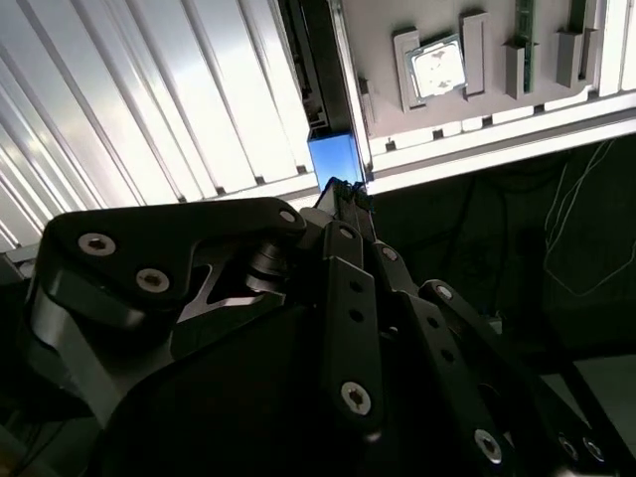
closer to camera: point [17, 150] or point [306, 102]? point [306, 102]
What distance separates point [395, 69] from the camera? around 11.4 inches
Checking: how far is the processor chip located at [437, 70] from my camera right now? around 11.0 inches
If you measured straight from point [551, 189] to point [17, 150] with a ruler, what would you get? around 51.3 inches
